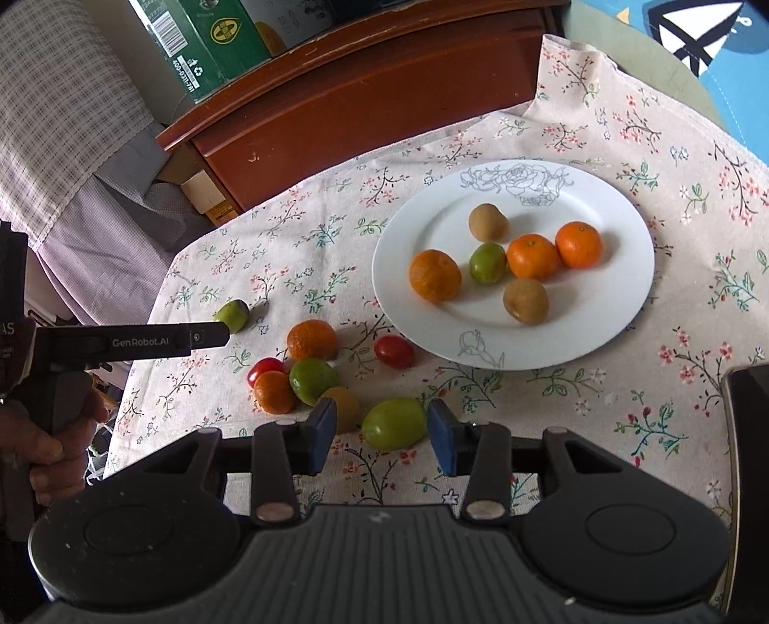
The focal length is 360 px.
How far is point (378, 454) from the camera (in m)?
0.193
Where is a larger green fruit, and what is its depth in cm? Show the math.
Pixel: (394, 423)
Edge pixels: (389, 399), (398, 450)
Size in the image = √((398 - 389)² + (450 - 399)²) = 52 px
Real size ≈ 2.7 cm
Distance = focal length × real size / size in the image = 360 × 2.7 / 52 = 18.7 cm
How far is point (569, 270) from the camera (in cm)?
20.7
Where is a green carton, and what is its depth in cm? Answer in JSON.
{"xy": [207, 43], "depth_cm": 25.1}
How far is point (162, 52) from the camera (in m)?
0.252
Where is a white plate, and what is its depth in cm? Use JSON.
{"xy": [620, 298], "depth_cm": 17.6}
